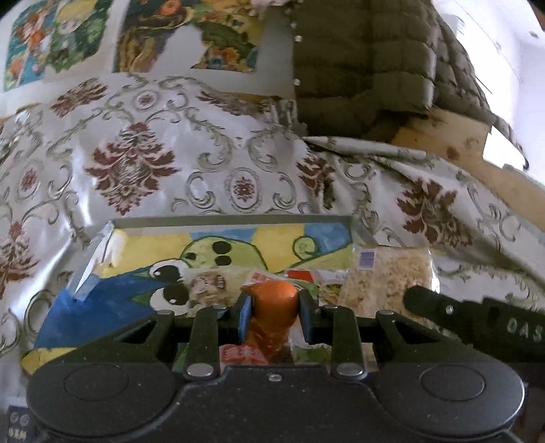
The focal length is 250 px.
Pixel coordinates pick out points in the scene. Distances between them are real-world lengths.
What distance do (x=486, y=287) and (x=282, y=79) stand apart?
0.95 meters

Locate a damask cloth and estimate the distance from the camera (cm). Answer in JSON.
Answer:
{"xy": [143, 164], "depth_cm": 37.4}

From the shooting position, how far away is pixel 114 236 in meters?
0.29

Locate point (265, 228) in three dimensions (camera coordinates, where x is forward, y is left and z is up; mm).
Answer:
(349, 13, 9)

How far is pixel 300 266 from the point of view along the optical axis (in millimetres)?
307

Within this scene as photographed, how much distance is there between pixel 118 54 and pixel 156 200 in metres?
0.72

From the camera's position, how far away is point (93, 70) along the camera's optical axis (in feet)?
1.91

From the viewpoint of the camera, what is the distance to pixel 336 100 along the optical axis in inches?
22.59

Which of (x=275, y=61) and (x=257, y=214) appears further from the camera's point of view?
(x=275, y=61)

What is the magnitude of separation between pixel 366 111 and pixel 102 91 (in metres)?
0.63

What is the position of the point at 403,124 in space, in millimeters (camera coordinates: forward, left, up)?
(494, -294, 254)

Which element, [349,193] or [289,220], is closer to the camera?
[289,220]

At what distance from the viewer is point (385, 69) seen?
0.43 meters

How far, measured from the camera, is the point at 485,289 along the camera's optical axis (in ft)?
0.71

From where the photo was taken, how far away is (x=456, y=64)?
0.46 metres

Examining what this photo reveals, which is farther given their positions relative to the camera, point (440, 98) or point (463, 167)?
point (440, 98)

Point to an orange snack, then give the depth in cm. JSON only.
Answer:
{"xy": [273, 307], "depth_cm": 13.6}

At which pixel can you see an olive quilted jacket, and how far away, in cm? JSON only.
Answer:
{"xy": [368, 58], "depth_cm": 47.0}

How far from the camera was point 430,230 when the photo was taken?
0.34 m

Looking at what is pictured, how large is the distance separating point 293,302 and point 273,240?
200 millimetres

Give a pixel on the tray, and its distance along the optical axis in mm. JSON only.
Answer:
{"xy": [232, 222], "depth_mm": 343}
